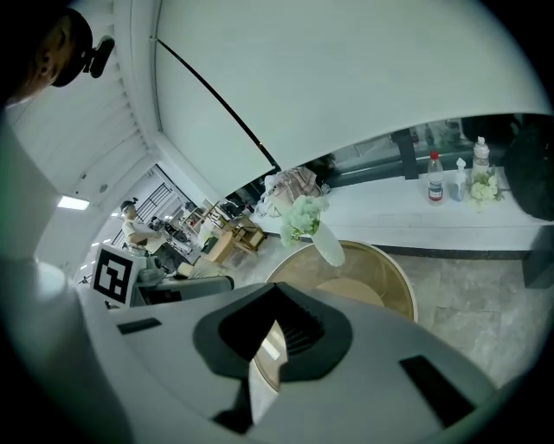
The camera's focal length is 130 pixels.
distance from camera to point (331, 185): 96.1 centimetres
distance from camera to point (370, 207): 61.9 centimetres
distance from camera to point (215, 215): 159.3 centimetres
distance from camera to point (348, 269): 44.7 centimetres
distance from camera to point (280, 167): 104.4 centimetres
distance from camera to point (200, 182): 222.4 centimetres
